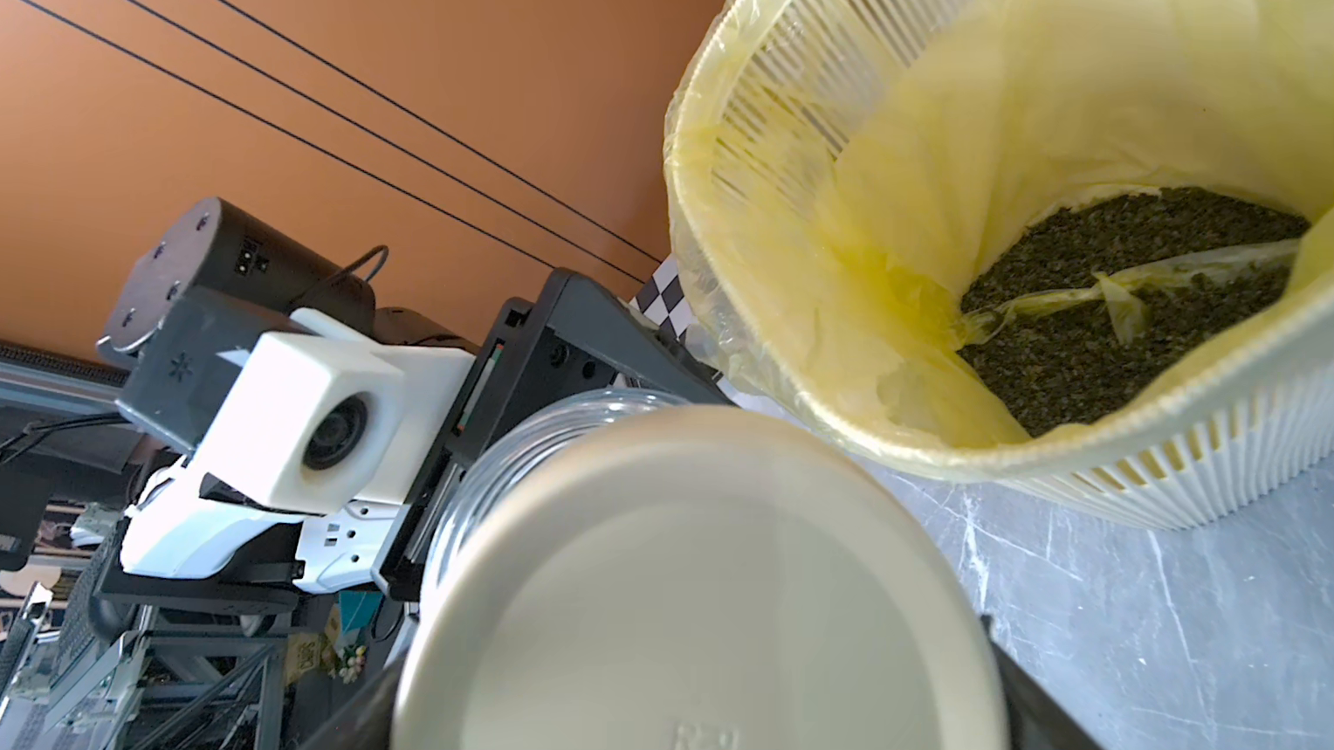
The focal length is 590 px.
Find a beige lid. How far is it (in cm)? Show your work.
Position in the image: (696, 643)
Edge pixels: (418, 639), (986, 639)
Span in the image = 986 − 418 = 568 px
Actual span ≈ 7.2 cm
Depth = focal length × actual span ÷ span in the image = 590 × 7.2 ÷ 568 = 7.5 cm
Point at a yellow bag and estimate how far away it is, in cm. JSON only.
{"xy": [787, 53], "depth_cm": 29.4}
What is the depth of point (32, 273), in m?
0.522
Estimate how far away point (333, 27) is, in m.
0.509
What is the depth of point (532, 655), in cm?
7.4
